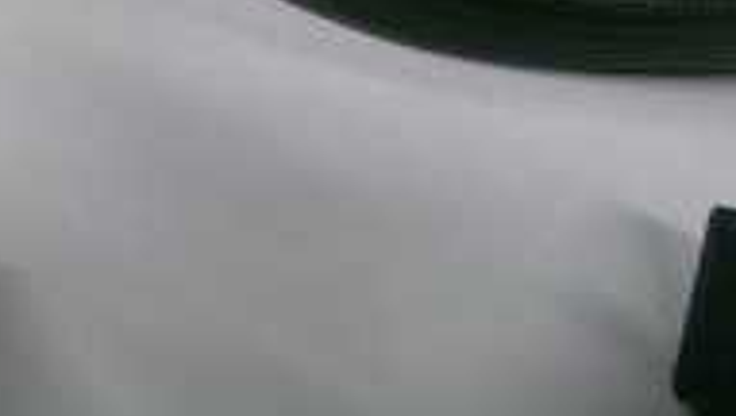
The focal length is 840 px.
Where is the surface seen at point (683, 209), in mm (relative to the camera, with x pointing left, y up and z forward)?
(-48, 0, 142)

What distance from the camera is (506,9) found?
13.0 centimetres

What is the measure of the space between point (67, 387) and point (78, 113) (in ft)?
0.143

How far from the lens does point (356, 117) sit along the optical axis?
138mm

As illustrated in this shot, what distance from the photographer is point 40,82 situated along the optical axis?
130mm

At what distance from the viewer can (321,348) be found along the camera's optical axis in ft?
0.408

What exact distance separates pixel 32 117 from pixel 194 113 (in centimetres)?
2.6

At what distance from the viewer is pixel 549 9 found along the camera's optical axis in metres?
0.131

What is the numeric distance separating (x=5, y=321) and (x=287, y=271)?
4.3 centimetres

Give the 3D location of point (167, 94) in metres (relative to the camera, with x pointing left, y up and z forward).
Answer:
(0.033, 0.019, 0.134)

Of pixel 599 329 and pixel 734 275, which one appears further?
pixel 599 329

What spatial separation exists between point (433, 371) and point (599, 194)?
40 millimetres

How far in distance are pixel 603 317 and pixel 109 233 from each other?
0.075 m

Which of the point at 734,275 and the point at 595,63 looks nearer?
the point at 734,275

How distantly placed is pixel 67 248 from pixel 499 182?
68 mm

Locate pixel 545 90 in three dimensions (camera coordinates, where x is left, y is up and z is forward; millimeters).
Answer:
(-28, 20, 146)

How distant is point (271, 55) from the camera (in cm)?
13.9

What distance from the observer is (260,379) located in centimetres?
12.1

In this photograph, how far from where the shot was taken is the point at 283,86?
13.8 centimetres

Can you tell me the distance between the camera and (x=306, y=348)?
0.124 meters
